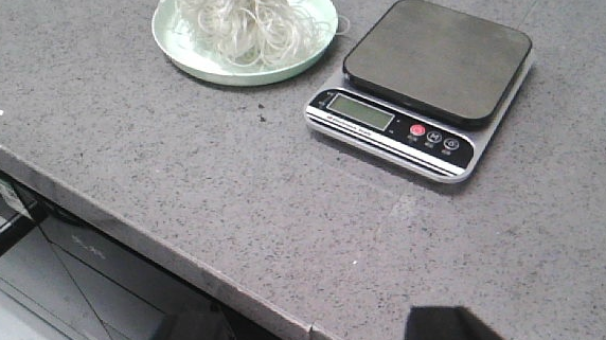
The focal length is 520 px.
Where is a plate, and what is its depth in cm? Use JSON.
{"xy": [195, 59], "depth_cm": 49.6}
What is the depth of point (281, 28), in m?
0.473
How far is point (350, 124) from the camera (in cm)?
42.8
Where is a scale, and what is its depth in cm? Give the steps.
Location: (419, 96)
Endpoints: (350, 52), (502, 116)
Size in pixels = sqrt((502 - 350)^2 + (116 - 52)^2) = 165 px
Real size: about 14.1 cm
Distance from the camera = focal length * real size / size in pixels = 520 * 14.1 / 165 = 44.4 cm
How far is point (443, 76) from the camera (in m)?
0.445
